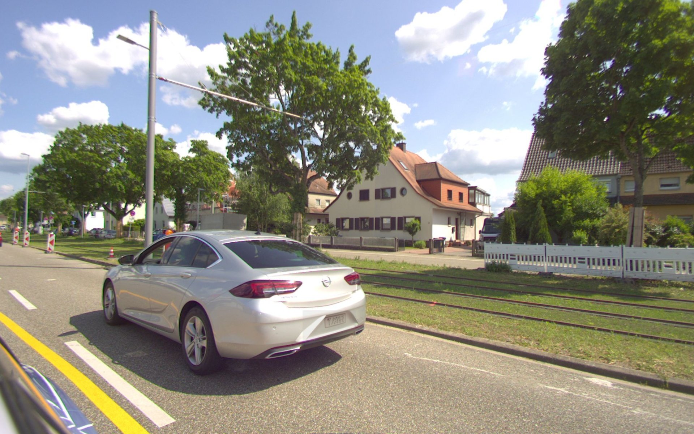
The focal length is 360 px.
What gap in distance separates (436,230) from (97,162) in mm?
38696

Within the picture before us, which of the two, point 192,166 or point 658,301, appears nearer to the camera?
point 658,301

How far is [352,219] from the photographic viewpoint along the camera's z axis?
37259 millimetres

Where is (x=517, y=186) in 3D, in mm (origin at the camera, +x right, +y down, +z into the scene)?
(12929, -2094, 26499)

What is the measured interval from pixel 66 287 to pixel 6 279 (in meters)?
3.23

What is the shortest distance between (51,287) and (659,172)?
33.0 metres

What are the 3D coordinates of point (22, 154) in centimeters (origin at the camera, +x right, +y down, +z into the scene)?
(-3128, -580, 3541)

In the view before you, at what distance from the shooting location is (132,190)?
42.1 m

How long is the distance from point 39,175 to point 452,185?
191 feet

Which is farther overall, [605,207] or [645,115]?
[605,207]

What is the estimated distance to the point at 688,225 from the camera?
793 inches

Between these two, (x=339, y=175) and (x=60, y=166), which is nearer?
(x=339, y=175)

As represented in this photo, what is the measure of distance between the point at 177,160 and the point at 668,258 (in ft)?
105

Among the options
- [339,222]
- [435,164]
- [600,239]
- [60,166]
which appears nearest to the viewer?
[600,239]

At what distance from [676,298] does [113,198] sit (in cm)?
4785

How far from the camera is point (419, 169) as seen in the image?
120ft

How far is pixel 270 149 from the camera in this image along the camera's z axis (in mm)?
23839

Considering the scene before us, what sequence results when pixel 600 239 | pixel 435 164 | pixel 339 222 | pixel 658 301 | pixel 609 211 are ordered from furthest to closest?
1. pixel 339 222
2. pixel 435 164
3. pixel 609 211
4. pixel 600 239
5. pixel 658 301

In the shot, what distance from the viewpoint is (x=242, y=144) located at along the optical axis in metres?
25.8

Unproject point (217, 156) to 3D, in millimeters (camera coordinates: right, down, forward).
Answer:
(-11482, -5358, 33362)

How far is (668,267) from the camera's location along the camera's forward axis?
1041 centimetres

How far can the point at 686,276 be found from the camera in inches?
400

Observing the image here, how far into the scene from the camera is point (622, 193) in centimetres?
2584
